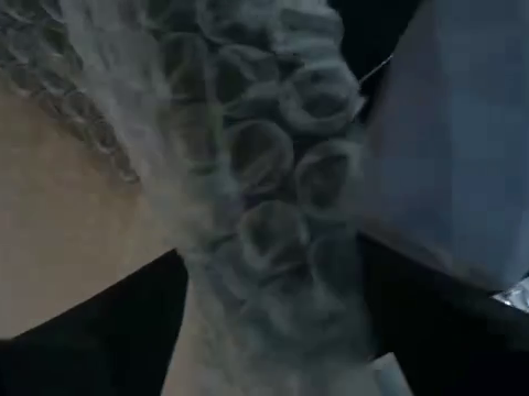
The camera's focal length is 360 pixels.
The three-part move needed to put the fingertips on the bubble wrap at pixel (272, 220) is 3 millimetres left, 20 millimetres up and 14 millimetres back.
